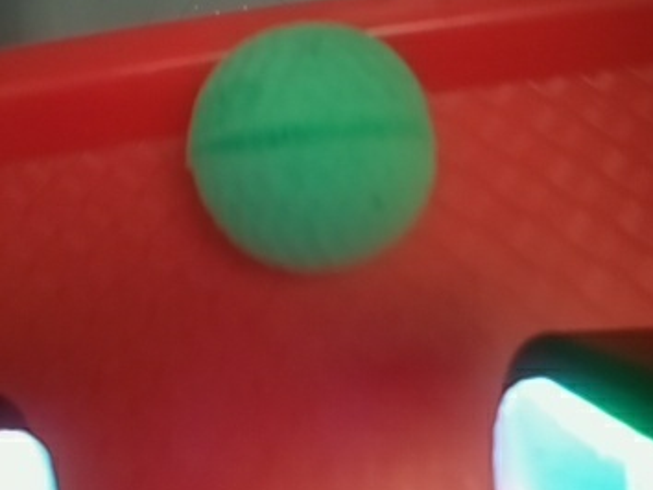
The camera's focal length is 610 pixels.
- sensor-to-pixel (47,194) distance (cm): 11.6
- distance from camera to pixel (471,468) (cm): 11.0
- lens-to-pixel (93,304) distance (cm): 11.2
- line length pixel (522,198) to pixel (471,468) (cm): 5.2
